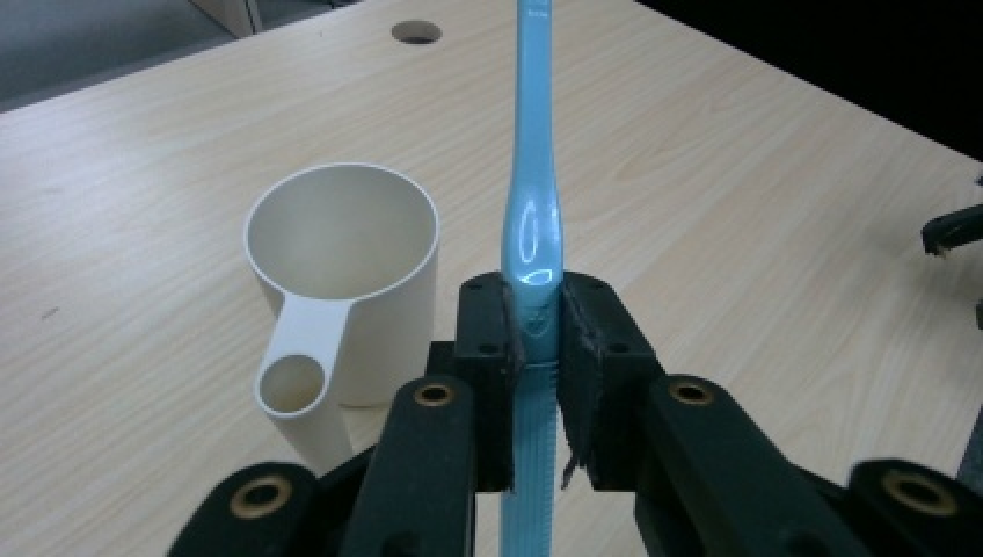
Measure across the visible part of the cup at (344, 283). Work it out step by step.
Physical span ≈ 11.3 cm
Opposite edges: (336, 166), (354, 407)
Apparent span = √((354 - 336)² + (407 - 166)²) = 242 px
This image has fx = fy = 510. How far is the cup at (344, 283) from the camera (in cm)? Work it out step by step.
Depth = focal length × physical span / apparent span = 510 × 11.3 / 242 = 23.8 cm
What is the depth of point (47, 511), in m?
0.210
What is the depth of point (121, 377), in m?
0.248
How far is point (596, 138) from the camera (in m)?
0.404
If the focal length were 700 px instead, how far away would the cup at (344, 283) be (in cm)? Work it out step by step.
Depth = focal length × physical span / apparent span = 700 × 11.3 / 242 = 32.7 cm
